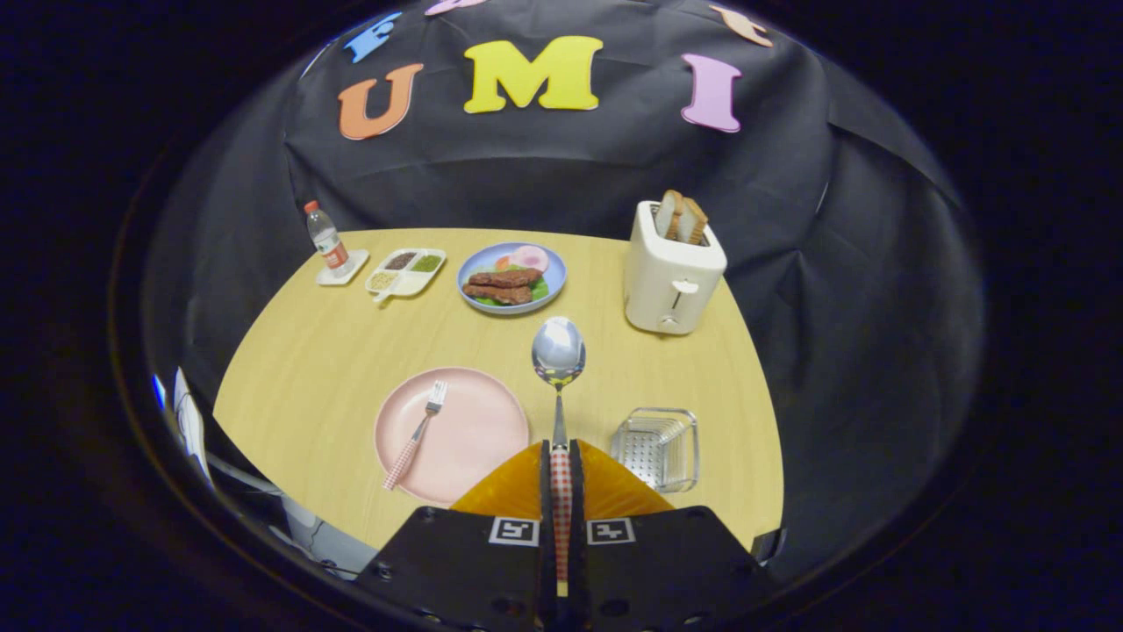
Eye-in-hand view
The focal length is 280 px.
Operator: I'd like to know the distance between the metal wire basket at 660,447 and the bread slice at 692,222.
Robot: 36.9 cm.
